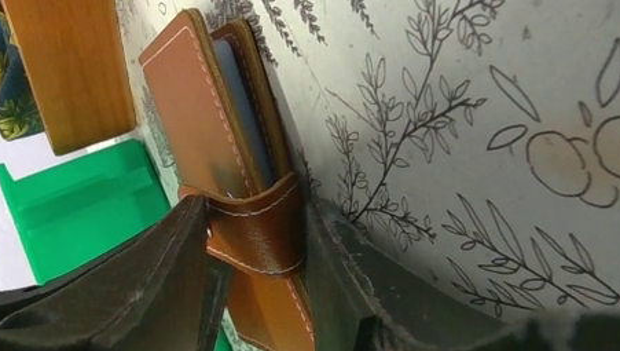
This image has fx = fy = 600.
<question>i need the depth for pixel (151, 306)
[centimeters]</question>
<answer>8.0</answer>
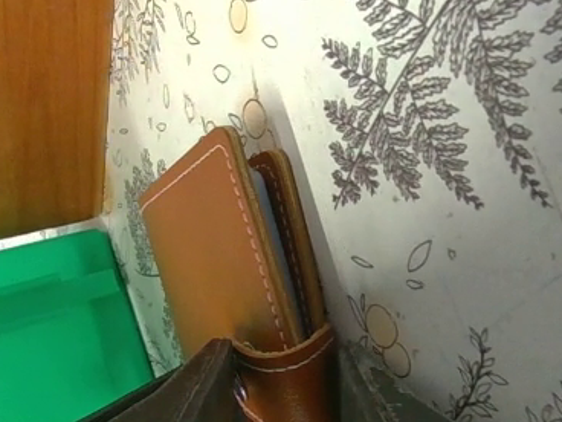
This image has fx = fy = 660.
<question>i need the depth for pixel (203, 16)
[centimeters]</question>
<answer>17.4</answer>
